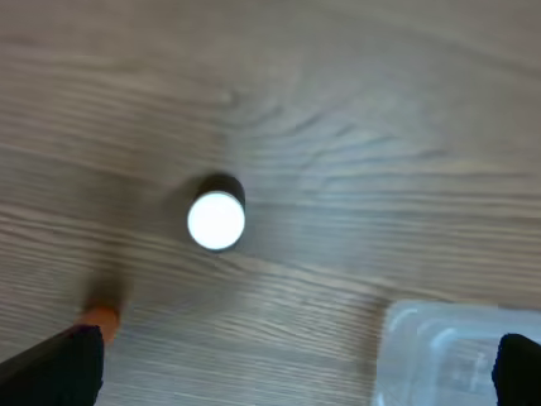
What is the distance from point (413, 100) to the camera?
0.337 meters

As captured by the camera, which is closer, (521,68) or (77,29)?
(77,29)

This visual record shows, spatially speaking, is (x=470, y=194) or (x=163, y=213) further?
(x=470, y=194)

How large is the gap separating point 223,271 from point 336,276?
0.305ft

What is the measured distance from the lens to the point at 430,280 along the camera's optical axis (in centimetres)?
34.5

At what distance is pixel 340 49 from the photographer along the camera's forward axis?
33.0 cm

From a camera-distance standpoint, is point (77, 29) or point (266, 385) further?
point (266, 385)

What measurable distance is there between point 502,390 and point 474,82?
31.6 cm

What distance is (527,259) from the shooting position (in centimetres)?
35.3

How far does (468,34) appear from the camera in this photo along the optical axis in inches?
13.33

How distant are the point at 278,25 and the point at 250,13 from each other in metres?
0.023

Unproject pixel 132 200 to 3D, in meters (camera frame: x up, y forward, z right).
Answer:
(0.002, 0.320, -0.105)

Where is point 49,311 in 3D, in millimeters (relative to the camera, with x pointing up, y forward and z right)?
(-82, 319, -166)

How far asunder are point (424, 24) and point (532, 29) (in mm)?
102

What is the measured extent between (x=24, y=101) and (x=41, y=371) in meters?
0.292

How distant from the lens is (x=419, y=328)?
1.135ft

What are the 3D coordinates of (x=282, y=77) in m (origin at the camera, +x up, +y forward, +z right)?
(0.099, 0.327, 0.010)

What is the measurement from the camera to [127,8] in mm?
314

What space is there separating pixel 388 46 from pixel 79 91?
0.245m

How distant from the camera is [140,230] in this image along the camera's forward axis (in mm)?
322

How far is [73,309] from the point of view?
320mm
